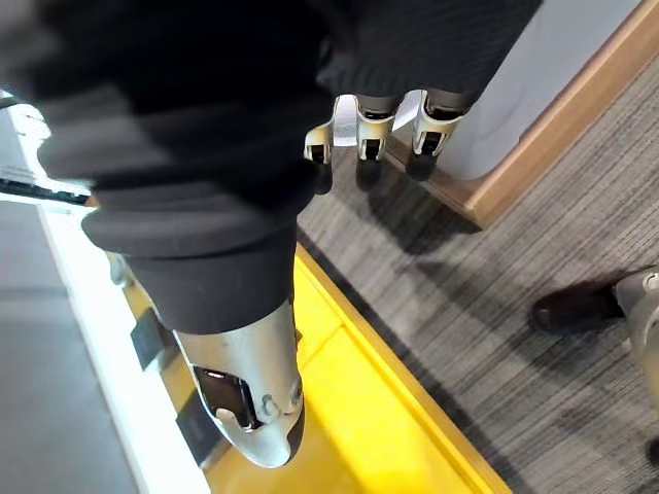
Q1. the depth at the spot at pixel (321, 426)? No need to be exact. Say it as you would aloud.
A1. Four hundred seventy millimetres.

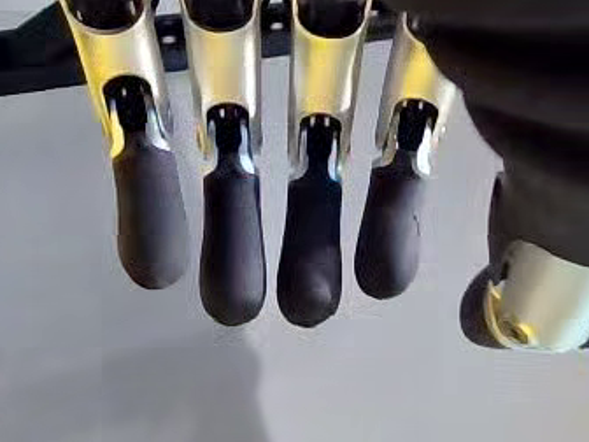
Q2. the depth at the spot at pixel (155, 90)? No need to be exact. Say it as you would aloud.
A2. One hundred thirty millimetres.

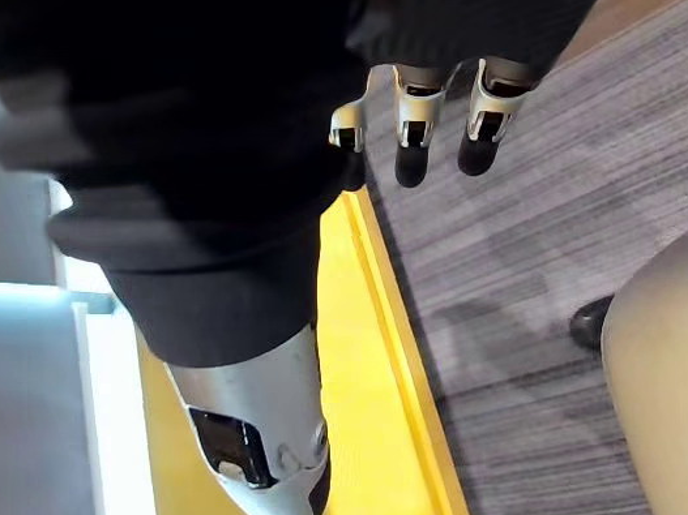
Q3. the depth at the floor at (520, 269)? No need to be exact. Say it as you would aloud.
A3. Five hundred seventy-nine millimetres.

